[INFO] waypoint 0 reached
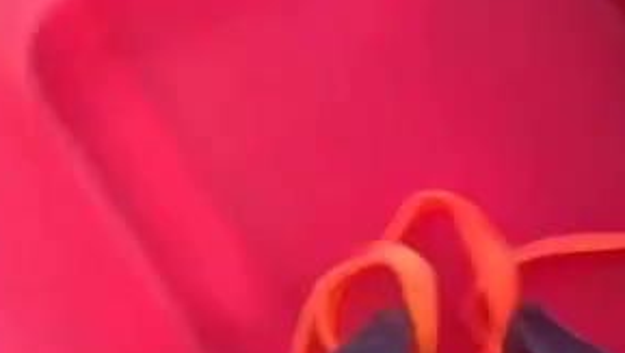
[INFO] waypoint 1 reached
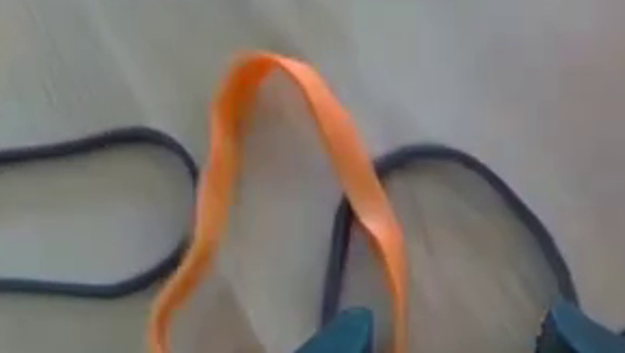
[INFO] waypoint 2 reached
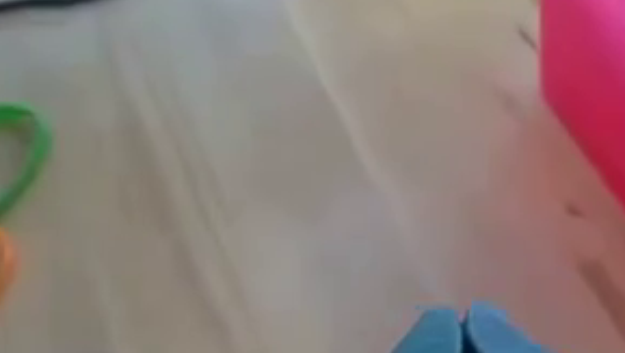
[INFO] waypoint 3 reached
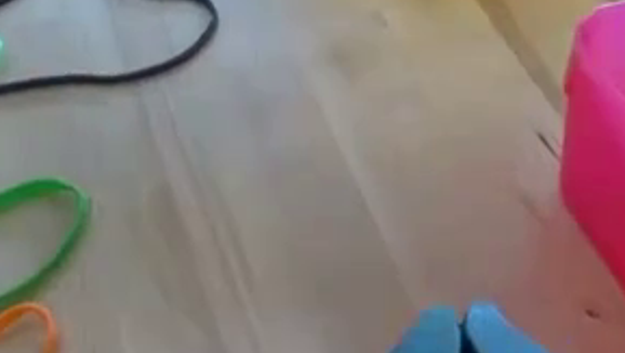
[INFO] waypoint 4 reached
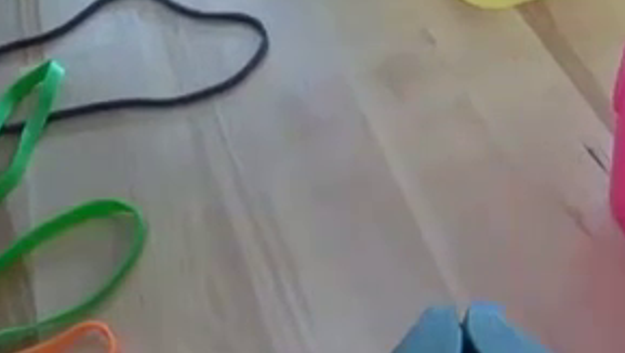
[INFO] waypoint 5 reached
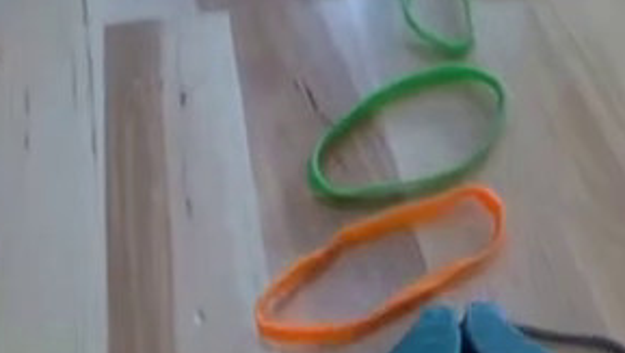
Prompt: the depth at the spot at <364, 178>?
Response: 21.7 centimetres

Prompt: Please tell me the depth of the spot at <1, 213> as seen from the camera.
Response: 21.5 centimetres

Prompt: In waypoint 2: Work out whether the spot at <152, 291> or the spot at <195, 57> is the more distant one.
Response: the spot at <195, 57>

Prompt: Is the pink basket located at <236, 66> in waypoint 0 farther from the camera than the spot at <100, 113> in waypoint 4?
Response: no

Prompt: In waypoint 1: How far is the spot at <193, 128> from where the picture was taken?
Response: 13.6 centimetres

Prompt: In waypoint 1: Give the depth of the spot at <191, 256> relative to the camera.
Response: 12.5 centimetres

